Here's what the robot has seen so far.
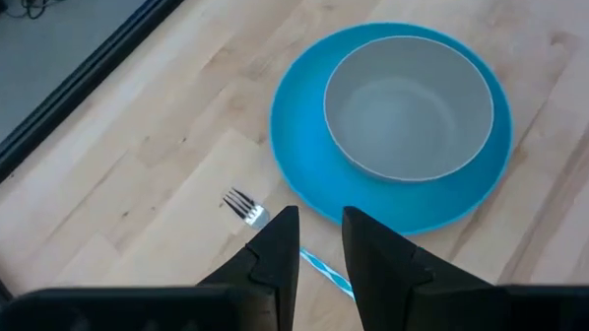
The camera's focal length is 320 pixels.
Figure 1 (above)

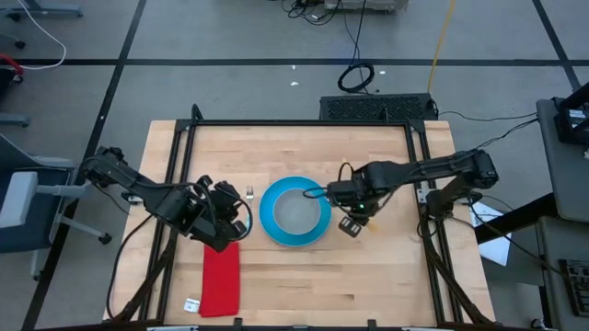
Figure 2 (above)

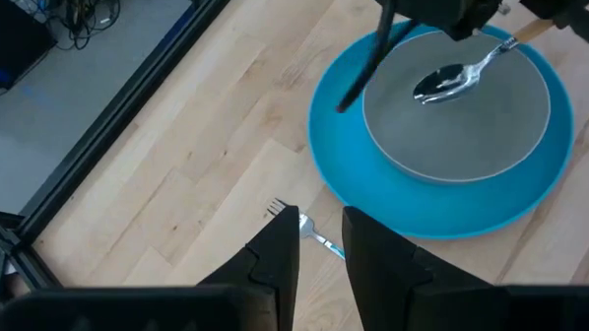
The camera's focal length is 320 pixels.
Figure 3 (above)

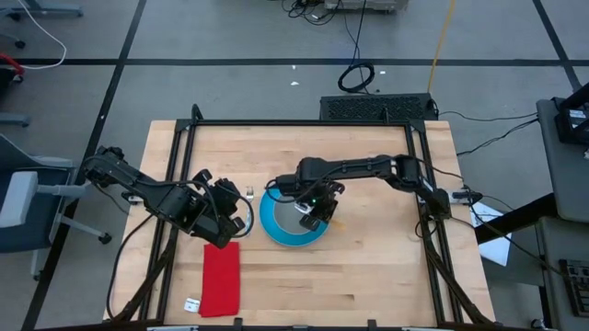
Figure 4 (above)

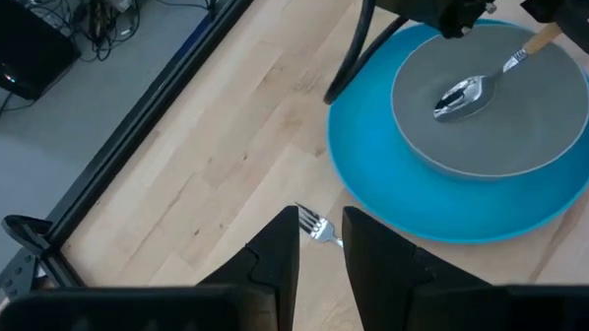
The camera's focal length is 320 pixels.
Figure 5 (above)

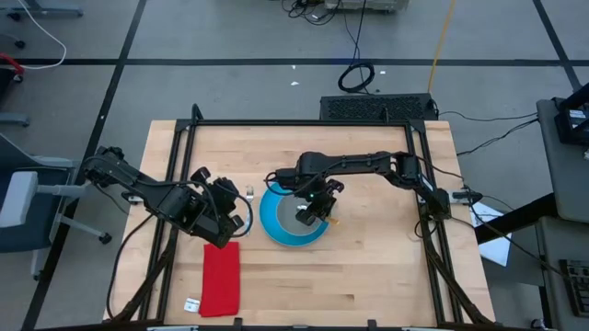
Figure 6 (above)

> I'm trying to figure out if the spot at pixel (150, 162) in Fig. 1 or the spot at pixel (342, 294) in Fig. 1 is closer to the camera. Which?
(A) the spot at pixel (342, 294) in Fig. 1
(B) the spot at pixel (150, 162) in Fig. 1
A
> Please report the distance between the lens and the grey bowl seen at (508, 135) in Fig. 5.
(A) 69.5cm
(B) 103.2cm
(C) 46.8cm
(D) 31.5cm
D
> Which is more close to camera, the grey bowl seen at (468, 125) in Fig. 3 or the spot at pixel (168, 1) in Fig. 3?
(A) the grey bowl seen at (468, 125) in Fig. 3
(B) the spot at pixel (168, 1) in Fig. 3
A
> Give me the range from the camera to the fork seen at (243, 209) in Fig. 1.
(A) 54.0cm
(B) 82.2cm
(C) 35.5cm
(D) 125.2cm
C
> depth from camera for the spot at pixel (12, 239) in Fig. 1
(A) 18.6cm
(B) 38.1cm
B
